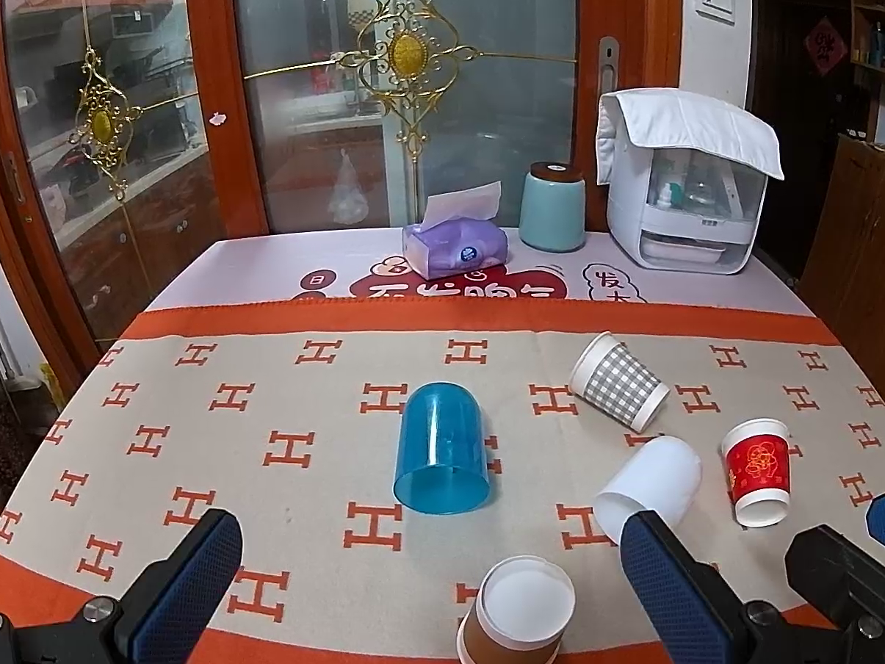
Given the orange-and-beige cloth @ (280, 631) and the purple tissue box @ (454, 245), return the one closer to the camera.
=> The orange-and-beige cloth
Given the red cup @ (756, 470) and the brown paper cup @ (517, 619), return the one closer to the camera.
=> The brown paper cup
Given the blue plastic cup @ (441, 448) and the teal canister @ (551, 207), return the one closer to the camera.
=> The blue plastic cup
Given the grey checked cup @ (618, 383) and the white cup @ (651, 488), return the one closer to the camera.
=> The white cup
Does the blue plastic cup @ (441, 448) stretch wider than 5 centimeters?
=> Yes
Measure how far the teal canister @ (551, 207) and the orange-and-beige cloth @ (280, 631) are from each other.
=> 26.6 inches
